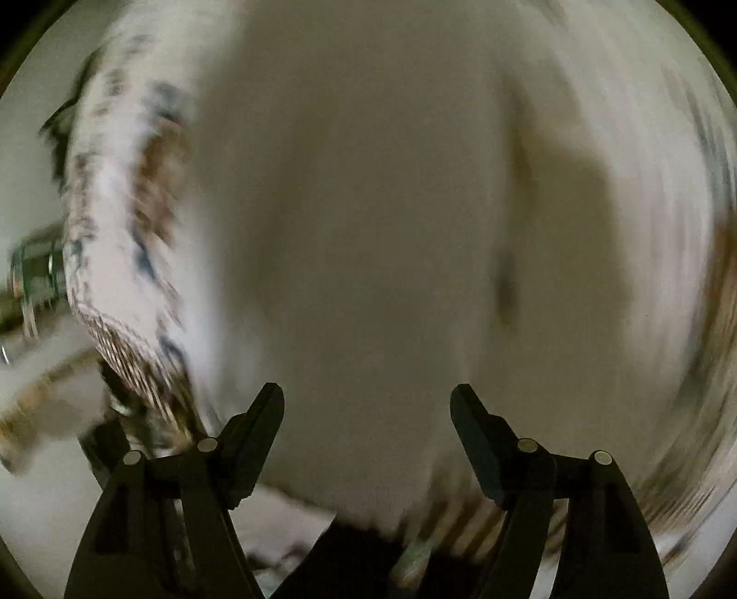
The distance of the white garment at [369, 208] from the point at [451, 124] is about 3 in.
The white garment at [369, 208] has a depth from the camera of 8 in.
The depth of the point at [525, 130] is 6 in.
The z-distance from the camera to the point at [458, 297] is 7 in.
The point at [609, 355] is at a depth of 6 in.
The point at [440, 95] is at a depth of 6 in.
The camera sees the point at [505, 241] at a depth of 7 in.
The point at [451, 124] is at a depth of 6 in.
